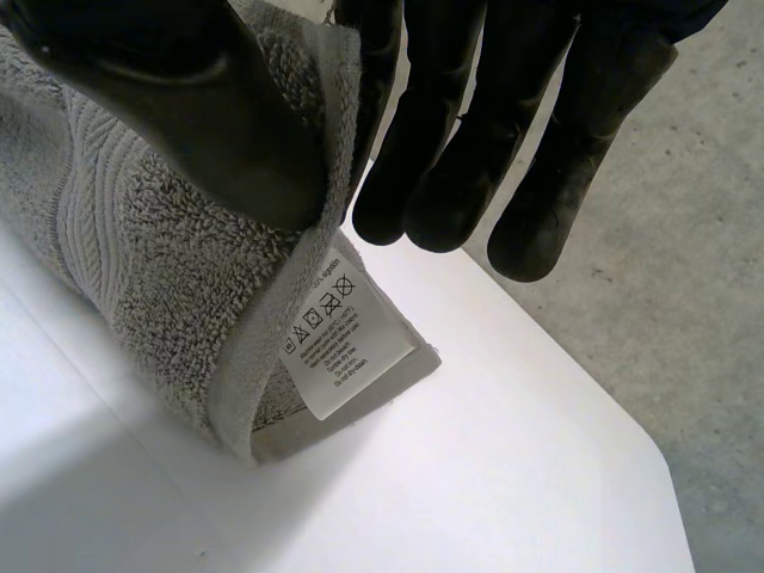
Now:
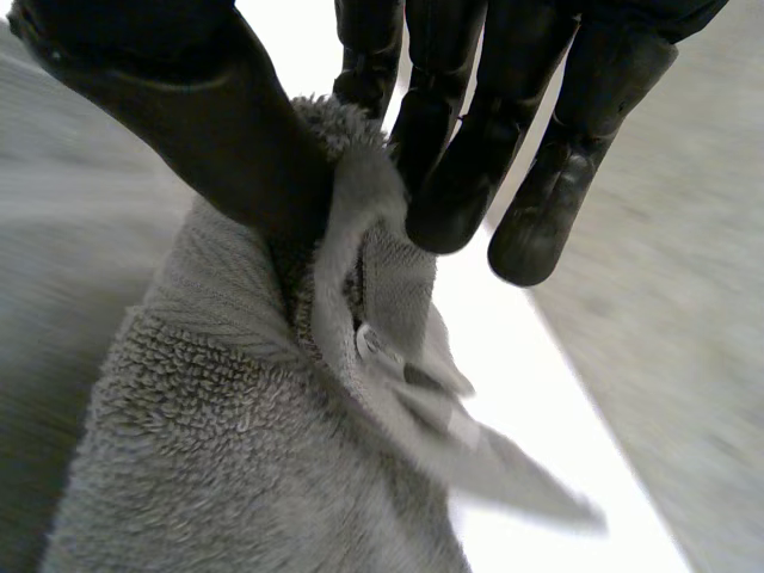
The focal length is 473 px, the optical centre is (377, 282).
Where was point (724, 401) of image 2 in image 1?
[589, 236]
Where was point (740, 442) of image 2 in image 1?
[610, 265]
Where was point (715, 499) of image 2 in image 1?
[605, 322]
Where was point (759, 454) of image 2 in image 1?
[625, 270]
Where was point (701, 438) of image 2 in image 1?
[581, 274]
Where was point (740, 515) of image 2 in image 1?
[625, 327]
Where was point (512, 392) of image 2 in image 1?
[407, 266]
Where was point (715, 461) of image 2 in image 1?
[597, 289]
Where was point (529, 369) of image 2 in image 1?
[422, 251]
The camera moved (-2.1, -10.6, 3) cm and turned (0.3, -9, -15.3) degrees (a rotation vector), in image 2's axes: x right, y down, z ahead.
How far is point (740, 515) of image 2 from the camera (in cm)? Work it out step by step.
Match in image 1: (625, 327)
Lens distortion: small
Without the rotation = (625, 327) rotated by (-0.3, 9, 15.3) degrees = (704, 415)
Disparity in y = 415 - 515 = -100 px
Pixels from centre = 415 - 282 = 133 px
Depth = (focal length * move down - pixels from centre * move ahead) / disparity = (473 * (-10.6) - 133 * 3) / (-100) = (-5013.8 - 399) / (-100) = -5412.8 / (-100) = 54.1 cm
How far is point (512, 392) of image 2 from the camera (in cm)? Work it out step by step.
Match in image 1: (407, 266)
Lens distortion: small
Without the rotation = (407, 266) rotated by (-0.3, 9, 15.3) degrees = (485, 287)
Disparity in y = 287 - 392 = -105 px
Pixels from centre = 287 - 282 = 5 px
Depth = (focal length * move down - pixels from centre * move ahead) / disparity = (473 * (-10.6) - 5 * 3) / (-105) = (-5013.8 - 15) / (-105) = -5028.8 / (-105) = 47.9 cm
